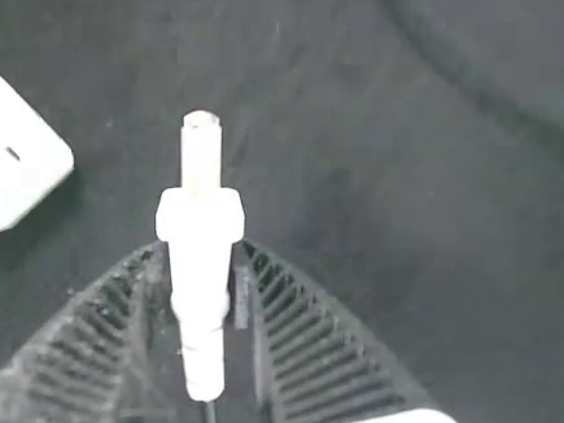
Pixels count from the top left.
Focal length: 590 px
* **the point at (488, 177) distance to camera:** 17.4 cm
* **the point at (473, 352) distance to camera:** 17.6 cm
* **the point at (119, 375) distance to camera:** 8.9 cm
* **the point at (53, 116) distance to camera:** 15.6 cm
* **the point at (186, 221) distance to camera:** 11.4 cm
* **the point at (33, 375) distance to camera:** 8.7 cm
